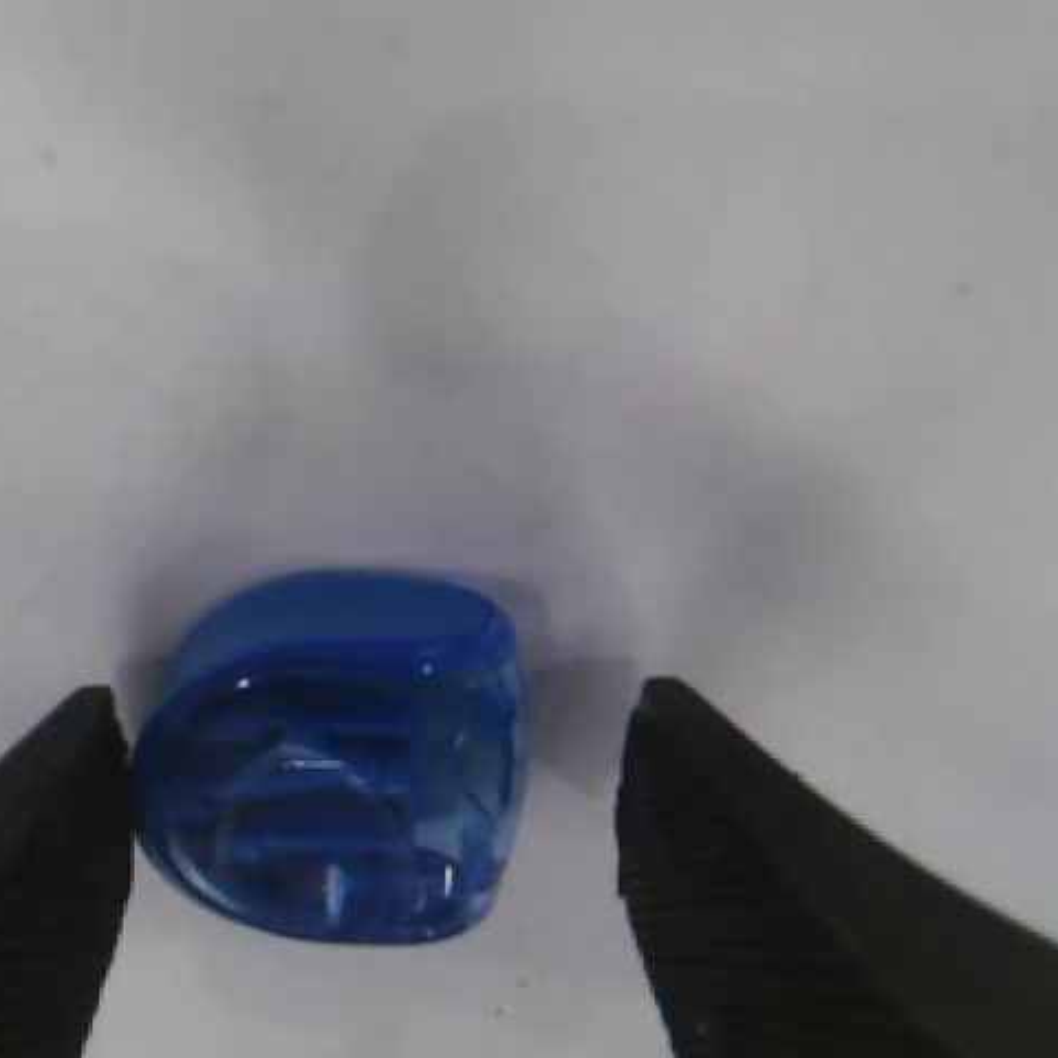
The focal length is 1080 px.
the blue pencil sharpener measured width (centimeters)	4.0
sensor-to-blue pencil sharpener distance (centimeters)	10.8
